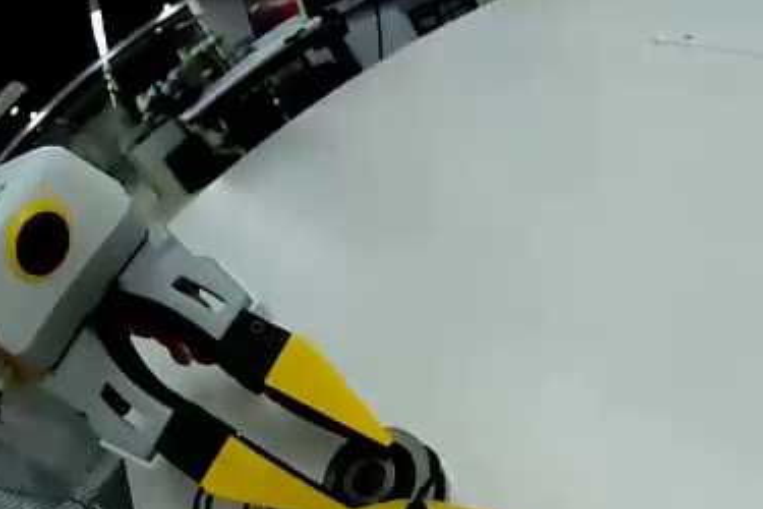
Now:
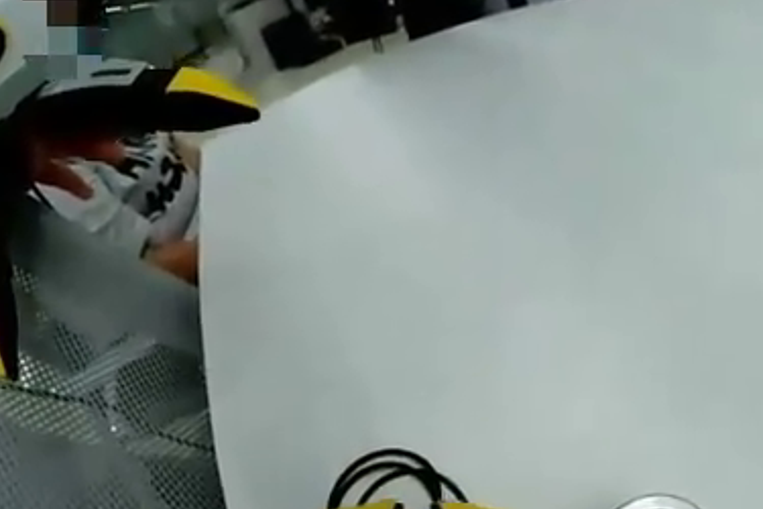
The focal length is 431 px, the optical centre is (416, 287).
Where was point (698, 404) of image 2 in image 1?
[441, 355]
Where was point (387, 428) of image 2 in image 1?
hidden
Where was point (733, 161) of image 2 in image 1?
[496, 147]
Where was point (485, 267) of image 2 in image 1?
[284, 309]
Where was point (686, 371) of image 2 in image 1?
[429, 333]
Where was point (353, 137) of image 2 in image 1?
[209, 242]
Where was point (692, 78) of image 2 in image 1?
[476, 89]
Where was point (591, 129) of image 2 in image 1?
[375, 171]
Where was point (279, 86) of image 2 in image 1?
[193, 210]
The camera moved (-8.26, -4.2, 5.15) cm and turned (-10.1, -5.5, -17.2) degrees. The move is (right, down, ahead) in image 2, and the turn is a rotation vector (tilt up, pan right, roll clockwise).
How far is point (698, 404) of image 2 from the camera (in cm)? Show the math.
In image 1: (441, 355)
Lens distortion: too large to triangulate
Depth: about 13.3 cm
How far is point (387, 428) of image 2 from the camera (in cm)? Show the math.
In image 1: hidden, so can't triangulate
Depth: about 16.3 cm
